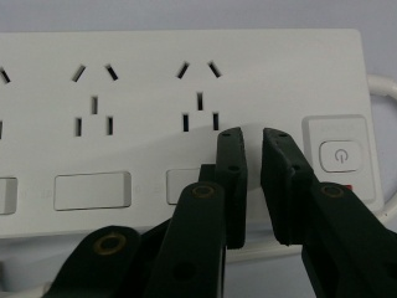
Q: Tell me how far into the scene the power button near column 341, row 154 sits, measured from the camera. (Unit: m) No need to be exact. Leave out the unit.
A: 0.11
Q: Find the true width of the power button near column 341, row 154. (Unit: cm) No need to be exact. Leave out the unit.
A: 2
